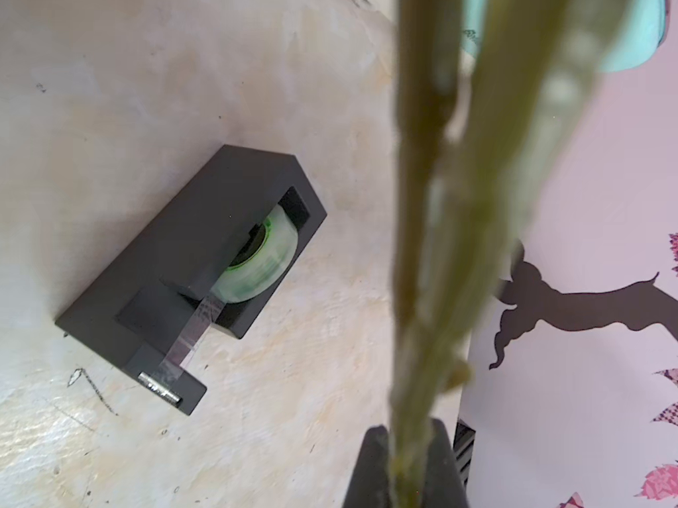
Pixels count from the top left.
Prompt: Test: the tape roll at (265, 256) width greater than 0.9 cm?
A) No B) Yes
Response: B)

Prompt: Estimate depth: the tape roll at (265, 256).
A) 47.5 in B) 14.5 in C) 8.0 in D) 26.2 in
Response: C)

